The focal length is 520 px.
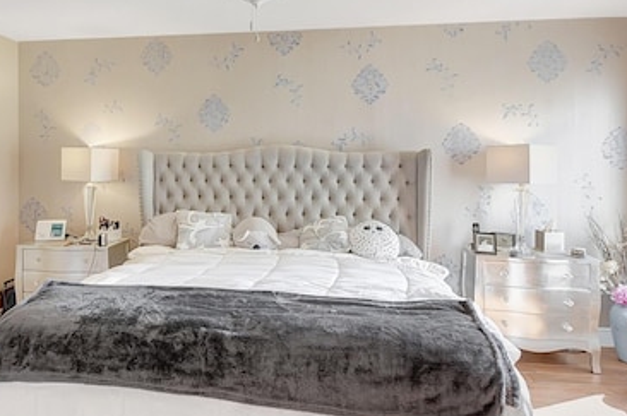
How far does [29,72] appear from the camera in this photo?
439 cm

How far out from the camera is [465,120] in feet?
14.2

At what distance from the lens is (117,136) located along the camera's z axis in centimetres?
444

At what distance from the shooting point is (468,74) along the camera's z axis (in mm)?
4299

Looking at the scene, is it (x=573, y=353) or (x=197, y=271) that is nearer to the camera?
(x=197, y=271)

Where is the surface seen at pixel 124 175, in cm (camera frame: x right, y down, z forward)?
(-171, -29, 446)

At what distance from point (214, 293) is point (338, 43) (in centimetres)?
269

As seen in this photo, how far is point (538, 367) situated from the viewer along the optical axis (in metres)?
3.95

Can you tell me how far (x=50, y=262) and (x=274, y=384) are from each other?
2.87m

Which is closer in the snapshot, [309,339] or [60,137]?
[309,339]

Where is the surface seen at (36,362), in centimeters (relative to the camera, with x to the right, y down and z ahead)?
(-106, 59, 189)

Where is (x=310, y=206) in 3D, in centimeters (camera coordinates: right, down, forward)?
(-4, -2, 426)

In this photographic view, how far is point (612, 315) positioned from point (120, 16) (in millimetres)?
4272

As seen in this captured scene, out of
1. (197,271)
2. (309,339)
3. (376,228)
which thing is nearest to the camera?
(309,339)

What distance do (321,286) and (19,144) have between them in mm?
3371

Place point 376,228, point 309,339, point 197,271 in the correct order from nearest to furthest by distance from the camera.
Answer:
point 309,339 < point 197,271 < point 376,228

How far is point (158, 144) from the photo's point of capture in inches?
175

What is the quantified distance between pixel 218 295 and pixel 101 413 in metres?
0.69

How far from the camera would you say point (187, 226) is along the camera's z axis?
12.9 feet

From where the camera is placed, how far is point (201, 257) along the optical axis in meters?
3.49

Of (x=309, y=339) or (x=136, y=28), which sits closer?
(x=309, y=339)

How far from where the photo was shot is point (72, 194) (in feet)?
14.7

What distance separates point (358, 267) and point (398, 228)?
3.41 ft
